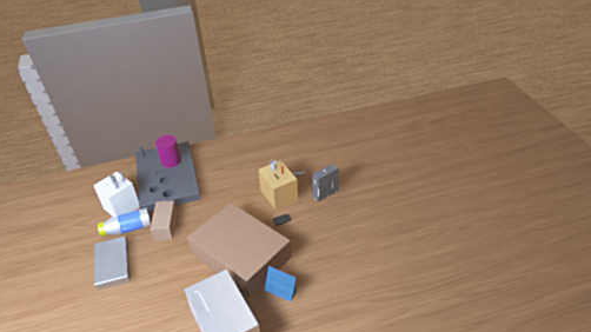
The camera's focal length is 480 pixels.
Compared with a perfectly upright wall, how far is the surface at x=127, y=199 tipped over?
~0°
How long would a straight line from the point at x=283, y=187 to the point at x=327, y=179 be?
~10.4 cm
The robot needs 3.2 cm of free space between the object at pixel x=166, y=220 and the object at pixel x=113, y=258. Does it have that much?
Yes
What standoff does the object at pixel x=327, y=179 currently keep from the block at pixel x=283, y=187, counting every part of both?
~3.6 cm
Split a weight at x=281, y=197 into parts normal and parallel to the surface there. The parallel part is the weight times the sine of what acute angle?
~90°
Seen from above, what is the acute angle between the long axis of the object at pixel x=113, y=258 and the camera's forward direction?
~15°
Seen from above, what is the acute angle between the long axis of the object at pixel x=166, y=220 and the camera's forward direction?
~2°
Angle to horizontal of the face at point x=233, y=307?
~0°
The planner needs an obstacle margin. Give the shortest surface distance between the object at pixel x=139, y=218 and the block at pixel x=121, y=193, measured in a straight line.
~1.4 cm
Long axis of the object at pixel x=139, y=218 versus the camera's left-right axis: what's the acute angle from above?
~20°
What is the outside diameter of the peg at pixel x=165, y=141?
~5.1 cm
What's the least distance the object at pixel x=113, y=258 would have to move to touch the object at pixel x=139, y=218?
~1.7 cm
